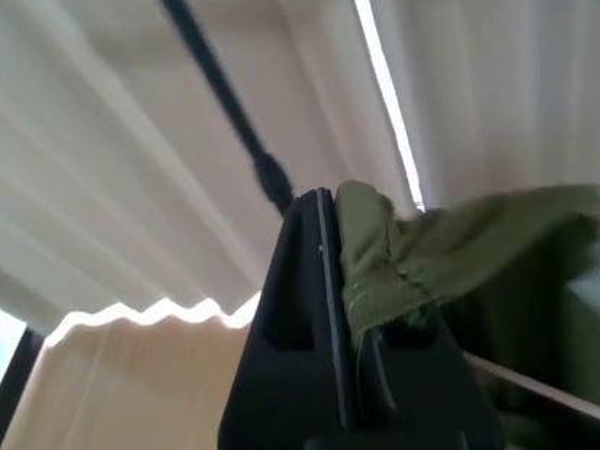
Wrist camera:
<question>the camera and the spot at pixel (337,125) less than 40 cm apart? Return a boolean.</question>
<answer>false</answer>
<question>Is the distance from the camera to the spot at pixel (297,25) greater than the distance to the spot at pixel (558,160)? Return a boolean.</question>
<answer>false</answer>
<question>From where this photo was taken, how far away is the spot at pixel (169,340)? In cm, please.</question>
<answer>approx. 140.3 cm</answer>
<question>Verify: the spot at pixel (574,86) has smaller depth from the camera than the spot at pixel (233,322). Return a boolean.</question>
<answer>true</answer>
